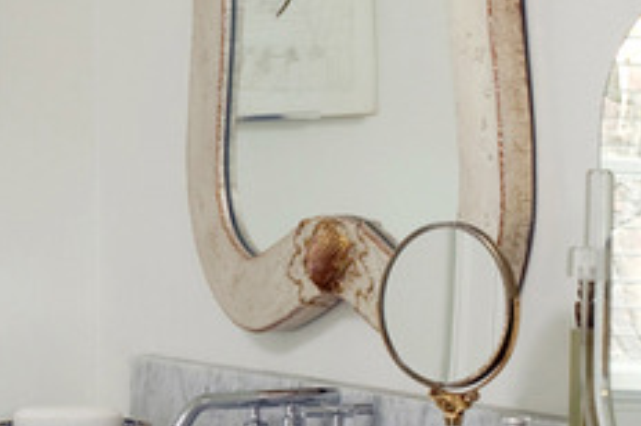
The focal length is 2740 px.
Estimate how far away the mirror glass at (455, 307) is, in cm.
270.3
